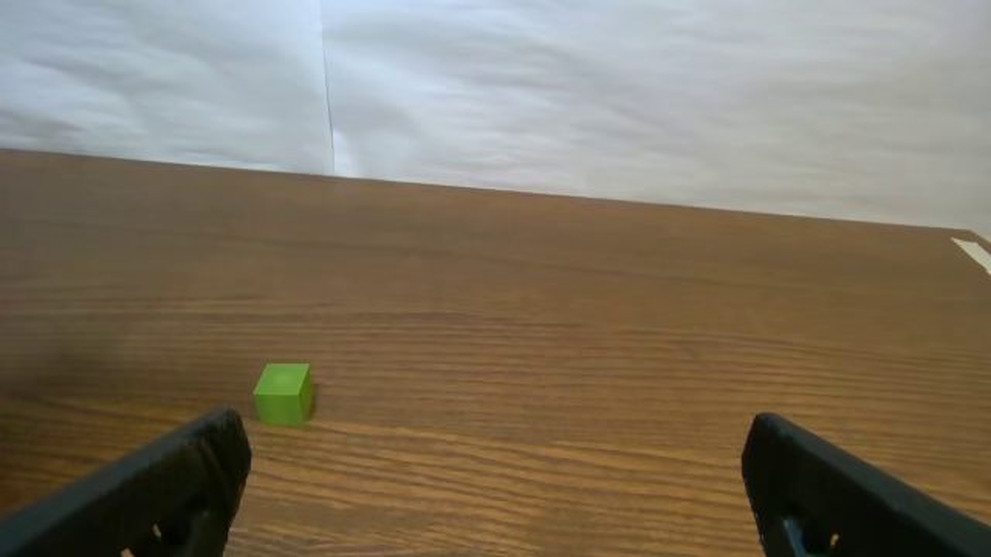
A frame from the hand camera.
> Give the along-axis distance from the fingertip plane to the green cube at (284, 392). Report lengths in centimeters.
approximately 15.8 centimeters
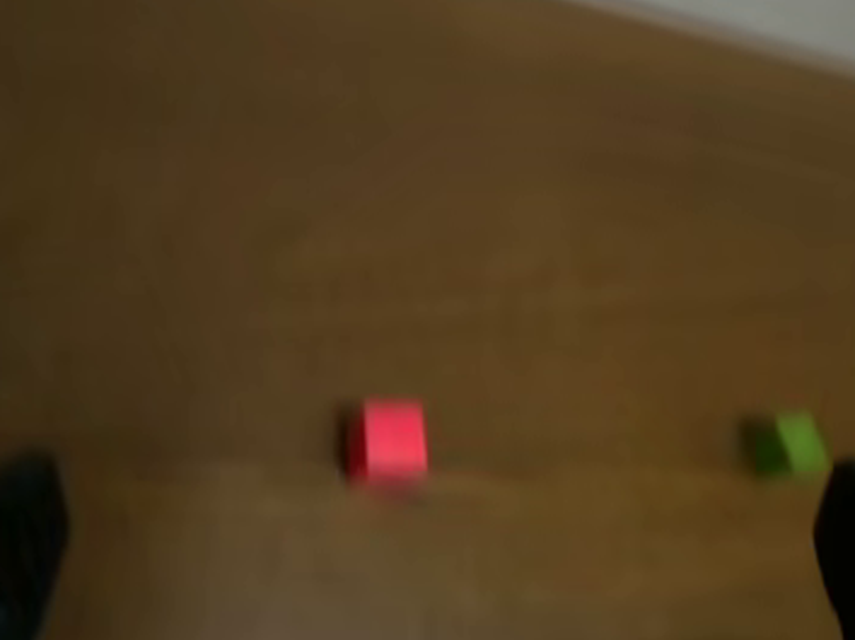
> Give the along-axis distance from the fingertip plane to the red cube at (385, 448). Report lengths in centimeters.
approximately 17.4 centimeters
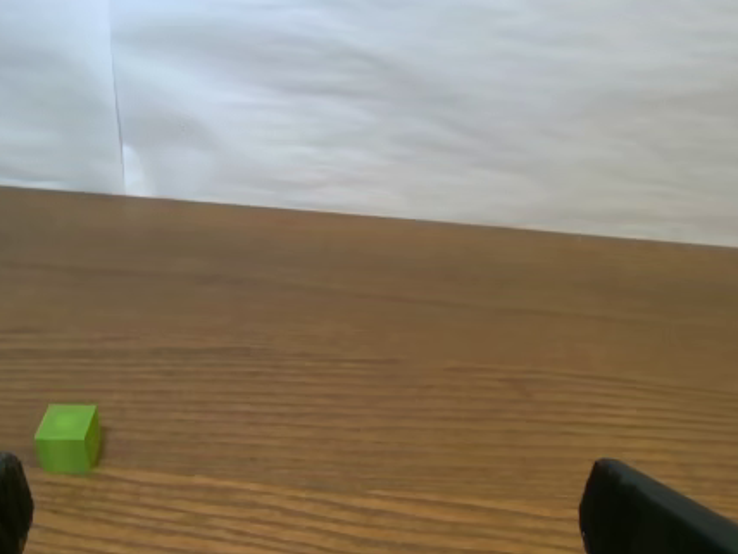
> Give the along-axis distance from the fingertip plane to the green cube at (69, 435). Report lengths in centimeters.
approximately 15.8 centimeters
